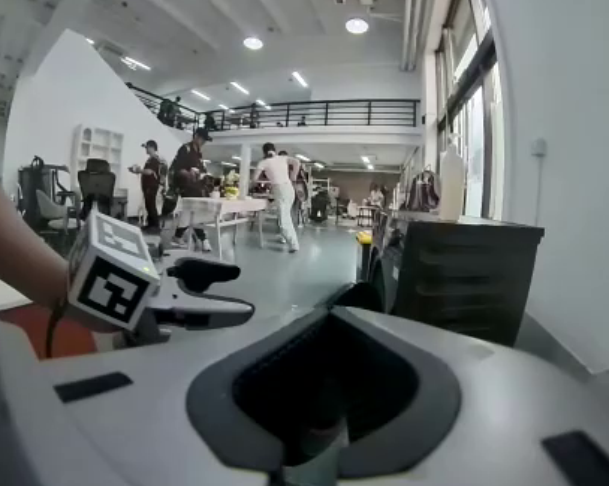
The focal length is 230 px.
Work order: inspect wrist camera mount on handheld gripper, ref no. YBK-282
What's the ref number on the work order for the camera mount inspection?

The ref number is YBK-282.

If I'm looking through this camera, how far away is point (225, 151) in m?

6.65 m.

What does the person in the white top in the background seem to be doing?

Walking or standing by a table

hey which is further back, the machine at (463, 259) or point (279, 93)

Point (279, 93).

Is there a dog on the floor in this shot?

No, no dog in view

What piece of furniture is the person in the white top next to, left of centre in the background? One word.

Table

